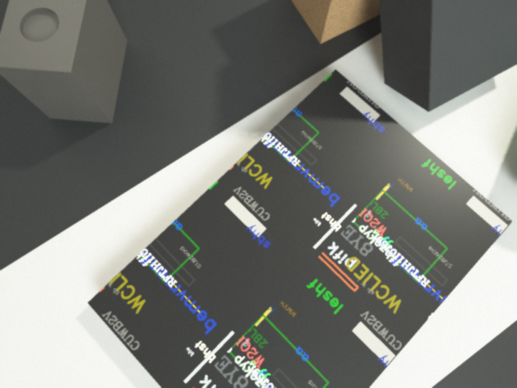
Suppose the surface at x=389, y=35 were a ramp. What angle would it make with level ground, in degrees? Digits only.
90
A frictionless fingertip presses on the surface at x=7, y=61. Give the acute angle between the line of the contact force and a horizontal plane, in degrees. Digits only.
90
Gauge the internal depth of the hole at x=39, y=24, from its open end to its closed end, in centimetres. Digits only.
0.4
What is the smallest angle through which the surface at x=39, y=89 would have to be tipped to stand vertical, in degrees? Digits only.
0
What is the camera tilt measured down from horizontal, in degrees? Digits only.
76
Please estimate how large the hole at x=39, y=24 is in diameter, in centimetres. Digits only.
2.2
